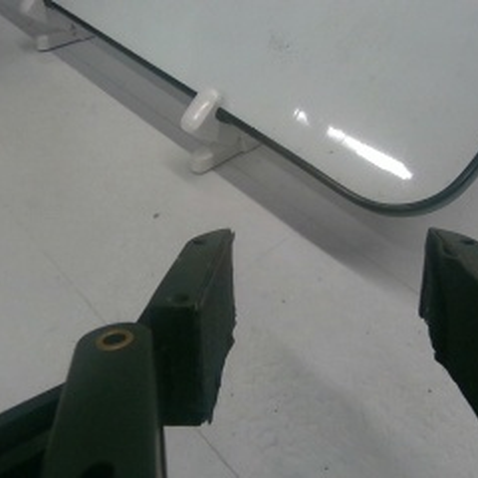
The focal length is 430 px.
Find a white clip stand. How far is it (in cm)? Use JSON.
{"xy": [224, 140], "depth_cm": 20.6}
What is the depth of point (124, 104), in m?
0.248
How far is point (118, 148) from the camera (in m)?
0.223
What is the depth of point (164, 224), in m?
0.190
